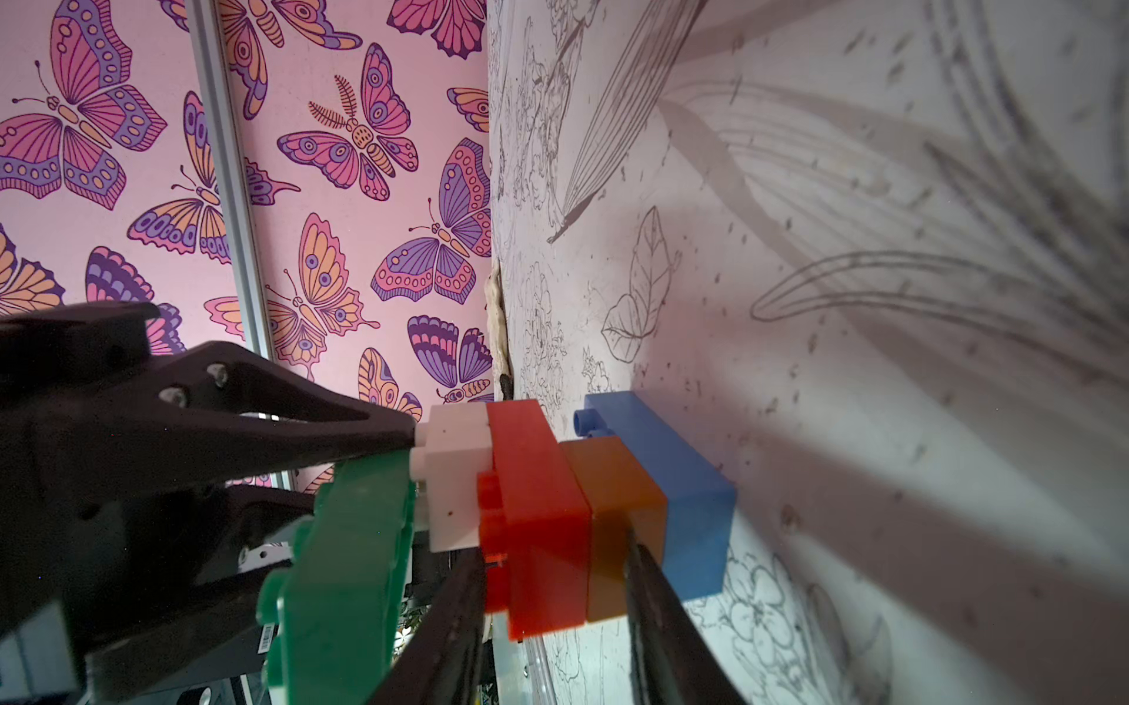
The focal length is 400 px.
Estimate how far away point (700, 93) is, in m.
0.11
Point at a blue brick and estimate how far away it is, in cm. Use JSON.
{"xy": [700, 493], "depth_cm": 9.8}
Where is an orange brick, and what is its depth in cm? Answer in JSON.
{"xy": [625, 497], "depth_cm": 9.7}
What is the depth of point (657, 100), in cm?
12.9
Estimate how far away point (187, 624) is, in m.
0.11
